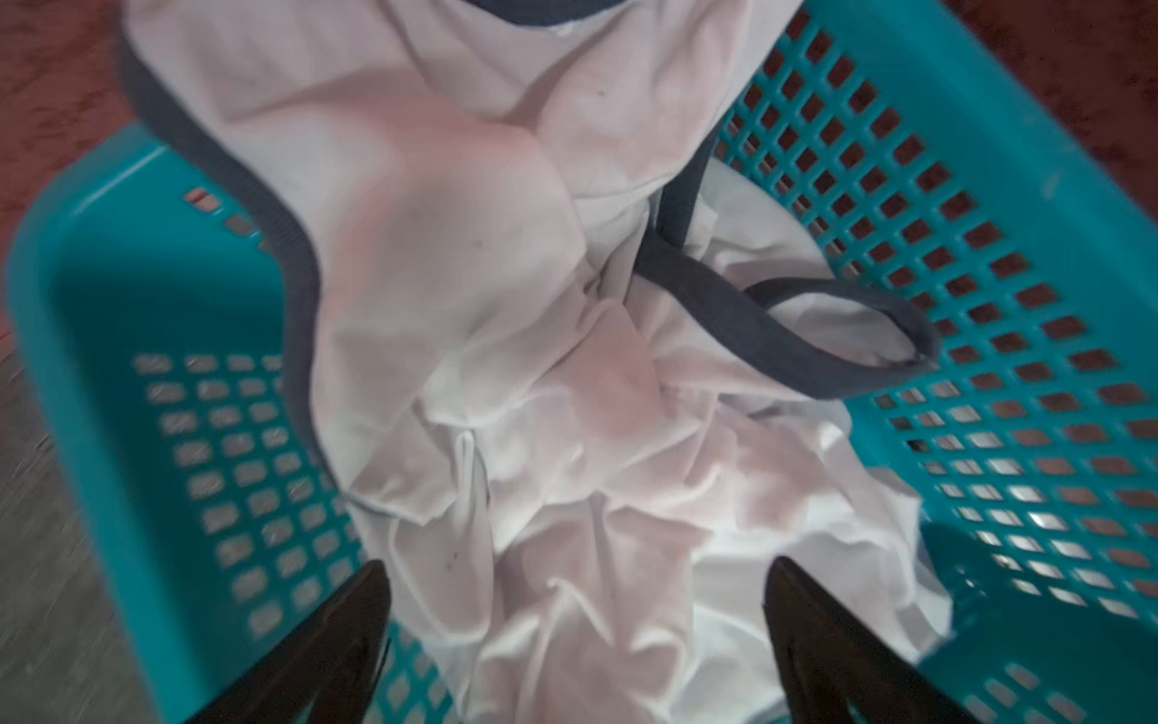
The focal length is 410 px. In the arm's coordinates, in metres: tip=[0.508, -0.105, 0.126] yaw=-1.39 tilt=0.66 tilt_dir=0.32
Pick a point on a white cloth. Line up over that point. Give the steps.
White cloth: at (585, 491)
Spot straight below the gripper: (584, 530)
Offset right in the image ≈ 0.001 m
Offset up in the image ≈ 0.014 m
Image right, in the arm's axes = (cos(yaw), sin(yaw)) = (cos(-1.39), sin(-1.39)) = (0.180, -0.984)
Image up, in the arm's axes = (-sin(yaw), cos(yaw)) = (0.984, 0.180)
Move = offset right × image right + offset up × image up = 0.001 × (0.180, -0.984) + 0.014 × (0.984, 0.180) = (0.014, 0.002) m
Target = tip + move = (0.508, -0.105) + (0.014, 0.002) = (0.522, -0.103) m
Length of the move = √(0.014² + 0.002²) = 0.014 m
Lined up to begin with (within 0.02 m)? 0.014 < 0.02, so yes
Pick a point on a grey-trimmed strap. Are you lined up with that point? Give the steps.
Grey-trimmed strap: at (730, 312)
Spot straight below the gripper: (584, 530)
Offset right in the image ≈ 0.054 m
Offset up in the image ≈ 0.072 m
Image right, in the arm's axes = (cos(yaw), sin(yaw)) = (cos(-1.39), sin(-1.39)) = (0.180, -0.984)
Image up, in the arm's axes = (-sin(yaw), cos(yaw)) = (0.984, 0.180)
Move = offset right × image right + offset up × image up = 0.054 × (0.180, -0.984) + 0.072 × (0.984, 0.180) = (0.081, -0.040) m
Target = tip + move = (0.508, -0.105) + (0.081, -0.040) = (0.589, -0.145) m
Length of the move = √(0.081² + (-0.040)²) = 0.090 m
Lined up (within 0.02 m)? 0.090 ≥ 0.02, so no
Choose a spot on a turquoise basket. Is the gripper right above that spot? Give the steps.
Turquoise basket: at (955, 204)
Spot straight below the gripper: (584, 530)
Offset right in the image ≈ 0.121 m
Offset up in the image ≈ 0.099 m
Image right, in the arm's axes = (cos(yaw), sin(yaw)) = (cos(-1.39), sin(-1.39)) = (0.180, -0.984)
Image up, in the arm's axes = (-sin(yaw), cos(yaw)) = (0.984, 0.180)
Move = offset right × image right + offset up × image up = 0.121 × (0.180, -0.984) + 0.099 × (0.984, 0.180) = (0.119, -0.101) m
Target = tip + move = (0.508, -0.105) + (0.119, -0.101) = (0.627, -0.206) m
Length of the move = √(0.119² + (-0.101)²) = 0.156 m
Lined up (within 0.02 m)? 0.156 ≥ 0.02, so no
